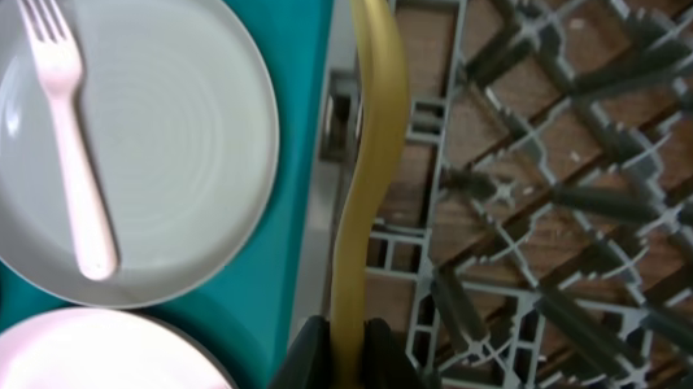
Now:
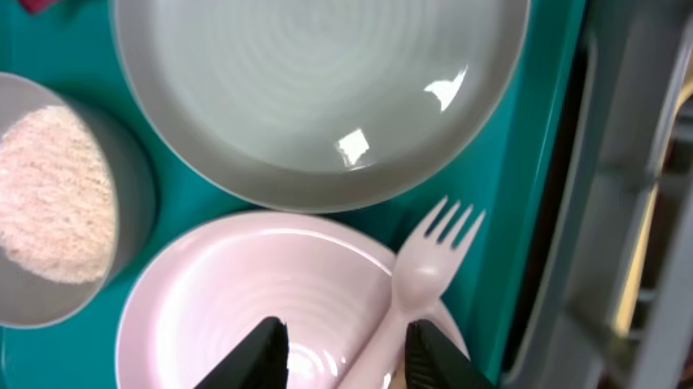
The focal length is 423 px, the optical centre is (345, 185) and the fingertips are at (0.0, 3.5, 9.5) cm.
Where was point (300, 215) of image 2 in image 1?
[111, 311]
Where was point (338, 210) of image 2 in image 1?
[150, 303]
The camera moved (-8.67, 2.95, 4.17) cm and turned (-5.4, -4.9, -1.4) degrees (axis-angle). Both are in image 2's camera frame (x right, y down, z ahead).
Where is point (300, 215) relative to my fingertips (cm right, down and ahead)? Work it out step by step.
In image 1: (111, 311)
Lens distortion: small
With the camera's turn undone = (111, 311) rotated by (5.4, 4.9, 1.4) degrees = (158, 259)
Shift in x = 158 - 300 = -142 px
Pixels from centre = 158 - 345 = -187 px
Depth = (focal length * move right - pixels from centre * move ahead) / shift = (423 * (-8.67) - (-187) * 4.17) / (-142) = (-3667.41 - (-779.79)) / (-142) = -2887.62 / (-142) = 20.3 cm
Right of the camera = (x - centre x) * depth / focal length = (300 - 345) * 20.3 / 423 = -2.2 cm
Down from the camera = (y - centre y) * depth / focal length = (215 - 185) * 20.3 / 423 = 1.4 cm
From the fingertips = (right, down, depth) - fingertips = (-2.2, 1.4, 20.3) - (0.0, 3.5, 9.5) = (-2.2, -2.1, 10.8) cm
Is that point where the fingertips would close? no
